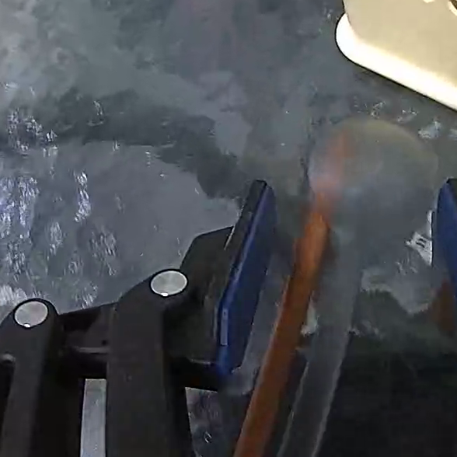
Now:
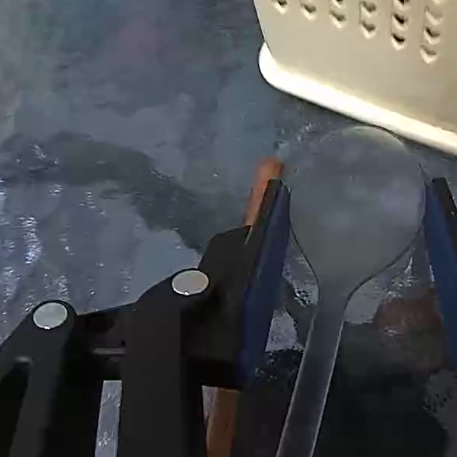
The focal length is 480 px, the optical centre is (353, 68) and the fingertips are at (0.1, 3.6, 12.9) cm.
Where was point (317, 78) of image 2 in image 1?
[397, 53]
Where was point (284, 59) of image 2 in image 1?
[364, 31]
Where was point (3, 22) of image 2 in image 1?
out of view
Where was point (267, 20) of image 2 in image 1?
out of view
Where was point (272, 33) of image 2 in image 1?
[355, 3]
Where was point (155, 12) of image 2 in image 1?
out of view
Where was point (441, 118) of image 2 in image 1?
out of view
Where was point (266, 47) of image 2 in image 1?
[346, 17]
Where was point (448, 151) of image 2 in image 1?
out of view
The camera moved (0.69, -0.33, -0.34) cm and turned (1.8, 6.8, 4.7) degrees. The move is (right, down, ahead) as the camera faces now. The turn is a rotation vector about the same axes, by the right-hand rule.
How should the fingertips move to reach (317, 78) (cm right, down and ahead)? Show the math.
In image 1: (397, 53)
Lens distortion: small
Without the rotation = (397, 53) rotated by (-1.8, -6.8, -4.7) degrees = (339, 67)
Parallax in x = 339 - 317 = 22 px
Pixels from centre = 339 - 353 = -14 px
Depth = (focal length × move right - pixels from centre × move ahead) / parallax = (480 × 0.69 - (-14) × (-0.34)) / 22 = (331.2 - 4.76) / 22 = 326.44 / 22 = 14.8 cm
Right of the camera = (x - centre x) × depth / focal length = (317 - 353) × 14.8 / 480 = -1.1 cm
Down from the camera = (y - centre y) × depth / focal length = (78 - 68) × 14.8 / 480 = 0.3 cm
Offset = (right, down, depth) - fingertips = (-1.1, 0.3, 14.8) - (0.1, 3.6, 12.9) = (-1.2, -3.3, 1.9) cm
If I closed now, would that point be between the fingertips? no
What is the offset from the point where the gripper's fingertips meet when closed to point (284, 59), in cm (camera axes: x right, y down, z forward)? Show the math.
In image 1: (364, 31)
Lens distortion: small
Without the rotation = (364, 31) rotated by (-1.8, -6.8, -4.7) degrees = (305, 48)
Parallax in x = 305 - 284 = 21 px
Pixels from centre = 305 - 353 = -48 px
Depth = (focal length × move right - pixels from centre × move ahead) / parallax = (480 × 0.69 - (-48) × (-0.34)) / 21 = (331.2 - 16.32) / 21 = 314.88 / 21 = 15.0 cm
Right of the camera = (x - centre x) × depth / focal length = (284 - 353) × 15.0 / 480 = -2.2 cm
Down from the camera = (y - centre y) × depth / focal length = (59 - 68) × 15.0 / 480 = -0.3 cm
Offset = (right, down, depth) - fingertips = (-2.2, -0.3, 15.0) - (0.1, 3.6, 12.9) = (-2.3, -3.9, 2.1) cm
If I closed now, would that point be between the fingertips? no
